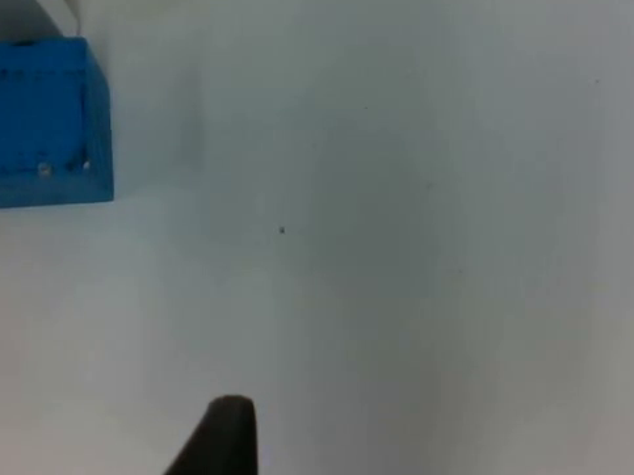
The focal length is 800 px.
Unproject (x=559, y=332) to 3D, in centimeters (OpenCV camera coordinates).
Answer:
(9.8, 3.9, 32.9)

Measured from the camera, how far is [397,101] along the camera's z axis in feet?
1.12

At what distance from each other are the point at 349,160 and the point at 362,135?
0.040 feet

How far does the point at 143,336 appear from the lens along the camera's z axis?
0.31 m

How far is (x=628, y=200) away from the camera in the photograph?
34.1 centimetres

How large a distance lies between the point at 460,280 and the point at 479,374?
39 mm

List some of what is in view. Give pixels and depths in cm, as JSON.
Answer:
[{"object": "block", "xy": [25, 122], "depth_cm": 27.6}]

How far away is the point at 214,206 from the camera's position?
32.6cm

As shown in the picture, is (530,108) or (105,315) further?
(530,108)

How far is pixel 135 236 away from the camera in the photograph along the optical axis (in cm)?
32.1

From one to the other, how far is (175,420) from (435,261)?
0.12 meters

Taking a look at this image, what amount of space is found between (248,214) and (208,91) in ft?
0.18

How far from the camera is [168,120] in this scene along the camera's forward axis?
33.1 cm

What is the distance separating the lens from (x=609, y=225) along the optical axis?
1.111ft

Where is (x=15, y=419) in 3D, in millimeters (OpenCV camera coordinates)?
(-115, 70, 305)

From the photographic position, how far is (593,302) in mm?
332

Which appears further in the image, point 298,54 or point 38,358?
point 298,54
